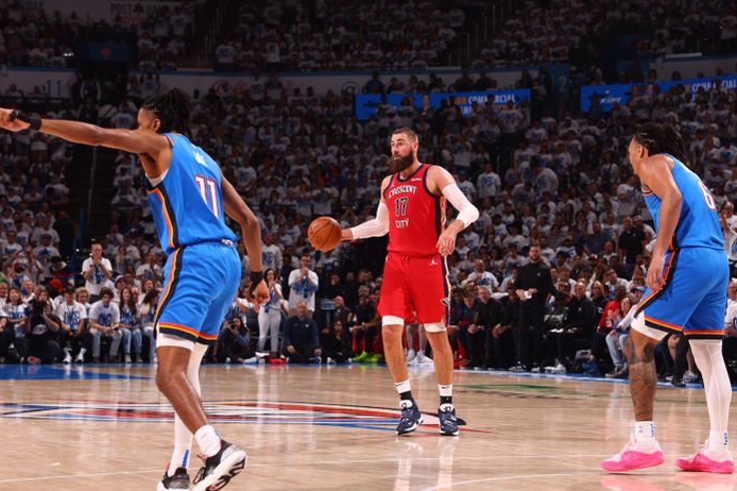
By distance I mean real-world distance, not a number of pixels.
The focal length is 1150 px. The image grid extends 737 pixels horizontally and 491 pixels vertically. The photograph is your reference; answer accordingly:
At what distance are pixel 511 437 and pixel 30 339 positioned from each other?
13.0 m

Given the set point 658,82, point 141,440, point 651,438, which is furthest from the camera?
point 658,82

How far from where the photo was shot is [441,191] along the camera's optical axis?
9.39 metres

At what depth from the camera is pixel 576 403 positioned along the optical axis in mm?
12301

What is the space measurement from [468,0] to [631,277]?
639 inches

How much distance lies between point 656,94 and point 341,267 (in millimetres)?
8064

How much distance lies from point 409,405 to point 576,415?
8.01 ft

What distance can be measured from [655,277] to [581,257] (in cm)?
1340

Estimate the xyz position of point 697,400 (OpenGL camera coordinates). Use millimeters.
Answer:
(3710, -1744, -12966)

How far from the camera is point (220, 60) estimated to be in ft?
106

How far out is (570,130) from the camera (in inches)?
1018

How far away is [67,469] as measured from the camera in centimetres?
675

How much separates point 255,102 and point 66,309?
39.7ft

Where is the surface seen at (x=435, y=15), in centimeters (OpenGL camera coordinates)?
(194, 661, -3315)

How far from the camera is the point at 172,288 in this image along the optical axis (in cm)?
581

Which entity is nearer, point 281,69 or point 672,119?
point 672,119

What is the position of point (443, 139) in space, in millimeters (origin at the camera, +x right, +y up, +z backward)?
(1794, 2532, -27623)

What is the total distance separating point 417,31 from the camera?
108 feet

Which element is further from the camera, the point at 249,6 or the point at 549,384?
the point at 249,6

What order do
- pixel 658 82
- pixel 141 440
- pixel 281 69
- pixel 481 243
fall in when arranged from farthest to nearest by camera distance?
pixel 281 69
pixel 658 82
pixel 481 243
pixel 141 440

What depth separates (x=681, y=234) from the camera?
7.17m

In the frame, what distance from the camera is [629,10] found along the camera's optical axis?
30.1 metres

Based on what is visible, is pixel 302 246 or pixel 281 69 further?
pixel 281 69
